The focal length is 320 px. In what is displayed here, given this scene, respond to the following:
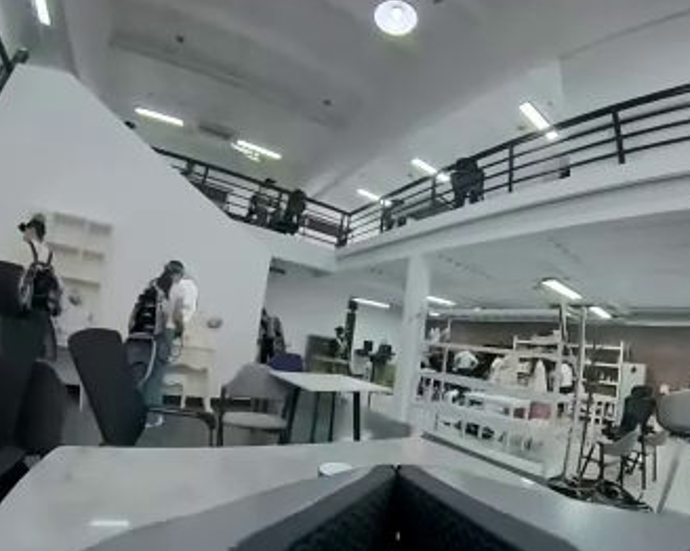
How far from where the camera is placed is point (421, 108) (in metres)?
5.14

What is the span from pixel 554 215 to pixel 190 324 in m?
3.94

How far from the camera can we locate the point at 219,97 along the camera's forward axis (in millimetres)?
6585

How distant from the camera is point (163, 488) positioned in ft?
1.71

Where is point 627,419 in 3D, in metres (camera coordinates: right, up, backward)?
(3.405, -1.705, -2.688)

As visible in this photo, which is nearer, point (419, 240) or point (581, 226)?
point (581, 226)

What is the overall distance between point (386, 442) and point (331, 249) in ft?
17.26

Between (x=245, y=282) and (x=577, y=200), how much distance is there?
12.114 feet

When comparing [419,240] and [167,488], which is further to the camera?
[419,240]

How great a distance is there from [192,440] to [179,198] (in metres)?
2.61

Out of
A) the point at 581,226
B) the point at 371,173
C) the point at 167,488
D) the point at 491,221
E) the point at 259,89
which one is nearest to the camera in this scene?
the point at 167,488

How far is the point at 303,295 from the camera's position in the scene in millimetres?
6306

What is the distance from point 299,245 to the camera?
580.8cm

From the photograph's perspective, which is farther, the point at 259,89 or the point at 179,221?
the point at 259,89

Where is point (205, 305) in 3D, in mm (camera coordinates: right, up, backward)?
(-1618, -328, -3593)

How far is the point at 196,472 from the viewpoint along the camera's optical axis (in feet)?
2.04

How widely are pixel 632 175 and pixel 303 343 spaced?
5.71 metres

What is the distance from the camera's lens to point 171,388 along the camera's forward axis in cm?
306.6

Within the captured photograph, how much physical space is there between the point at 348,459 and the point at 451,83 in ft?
17.93

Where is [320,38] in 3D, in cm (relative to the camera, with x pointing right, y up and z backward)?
(-53.2, 415.1, -504.3)

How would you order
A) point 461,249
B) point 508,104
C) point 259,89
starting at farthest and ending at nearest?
point 259,89, point 508,104, point 461,249

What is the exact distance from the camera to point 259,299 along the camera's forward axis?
3963mm

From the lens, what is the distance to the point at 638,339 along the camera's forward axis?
4.73 metres
